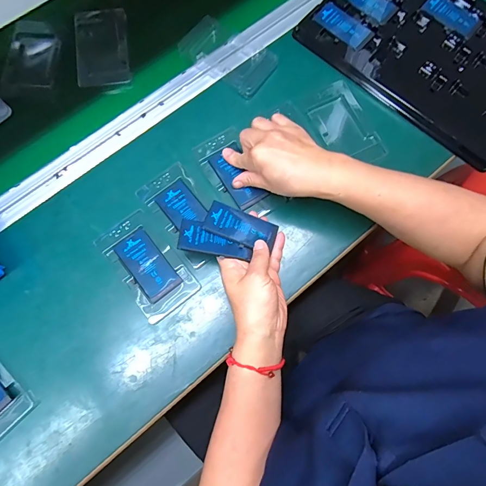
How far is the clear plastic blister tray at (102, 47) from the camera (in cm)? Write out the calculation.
Edge pixels: (103, 9), (103, 86)
Actual span ≈ 11.0 cm
Apparent span = 86 - 9 = 77 px
Focal length ≈ 340 px
Distance = focal length × actual span / apparent span = 340 × 11.0 / 77 = 48.6 cm
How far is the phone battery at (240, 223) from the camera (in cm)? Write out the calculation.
Edge pixels: (206, 214), (274, 242)
Actual span ≈ 8.7 cm
Apparent span = √((274 - 206)² + (242 - 214)²) = 74 px
Distance = focal length × actual span / apparent span = 340 × 8.7 / 74 = 40.0 cm
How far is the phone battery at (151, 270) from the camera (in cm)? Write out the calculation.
Edge pixels: (125, 238), (167, 294)
Actual span ≈ 8.6 cm
Apparent span = √((167 - 125)² + (294 - 238)²) = 70 px
Distance = focal length × actual span / apparent span = 340 × 8.6 / 70 = 41.8 cm
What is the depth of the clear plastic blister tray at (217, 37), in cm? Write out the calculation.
Edge pixels: (192, 28), (266, 80)
Actual span ≈ 13.2 cm
Apparent span = √((266 - 192)² + (80 - 28)²) = 90 px
Distance = focal length × actual span / apparent span = 340 × 13.2 / 90 = 49.9 cm
